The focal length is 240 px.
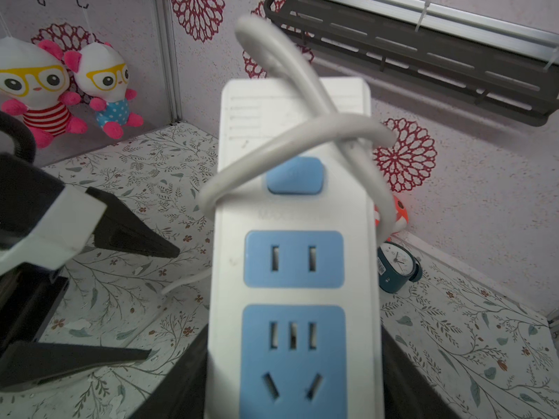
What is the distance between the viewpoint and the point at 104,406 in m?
0.308

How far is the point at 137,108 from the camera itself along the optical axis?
0.769 m

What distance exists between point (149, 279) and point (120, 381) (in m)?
0.143

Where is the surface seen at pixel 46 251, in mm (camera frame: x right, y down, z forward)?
(-133, 22, 143)

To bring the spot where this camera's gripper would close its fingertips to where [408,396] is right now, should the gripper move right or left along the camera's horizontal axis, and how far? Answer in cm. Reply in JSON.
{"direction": "right", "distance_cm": 2.9}

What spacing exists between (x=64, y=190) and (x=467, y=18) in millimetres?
545

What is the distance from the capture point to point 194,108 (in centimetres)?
83.3

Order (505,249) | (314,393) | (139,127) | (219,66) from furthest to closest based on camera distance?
(139,127) > (219,66) > (505,249) > (314,393)

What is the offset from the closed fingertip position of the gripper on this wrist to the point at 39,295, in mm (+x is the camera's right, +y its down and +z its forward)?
(-168, 5, 74)

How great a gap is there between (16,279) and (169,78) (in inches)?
31.82

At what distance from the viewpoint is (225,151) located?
0.082 m

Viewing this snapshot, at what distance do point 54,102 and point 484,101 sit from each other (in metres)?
0.837

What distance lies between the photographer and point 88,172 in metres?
0.598

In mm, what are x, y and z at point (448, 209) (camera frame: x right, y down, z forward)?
(400, -1, 527)

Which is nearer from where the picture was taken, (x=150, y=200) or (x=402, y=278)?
(x=402, y=278)

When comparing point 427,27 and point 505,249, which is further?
point 505,249

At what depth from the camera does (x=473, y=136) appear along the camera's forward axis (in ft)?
1.439

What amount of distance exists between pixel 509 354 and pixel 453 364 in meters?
0.133

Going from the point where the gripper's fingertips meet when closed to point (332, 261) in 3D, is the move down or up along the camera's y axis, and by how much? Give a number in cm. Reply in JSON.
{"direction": "up", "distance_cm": 3.3}

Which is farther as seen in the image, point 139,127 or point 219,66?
point 139,127

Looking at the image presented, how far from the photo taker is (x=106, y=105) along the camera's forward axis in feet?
2.065

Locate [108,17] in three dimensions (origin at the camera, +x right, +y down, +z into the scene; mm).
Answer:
(-429, -452, 609)

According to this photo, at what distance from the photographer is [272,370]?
2.80 inches

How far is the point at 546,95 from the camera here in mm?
308

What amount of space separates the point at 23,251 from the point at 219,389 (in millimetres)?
147

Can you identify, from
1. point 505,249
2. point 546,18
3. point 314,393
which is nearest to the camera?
point 314,393

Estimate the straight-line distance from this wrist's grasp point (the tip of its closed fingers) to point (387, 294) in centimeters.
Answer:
45.0
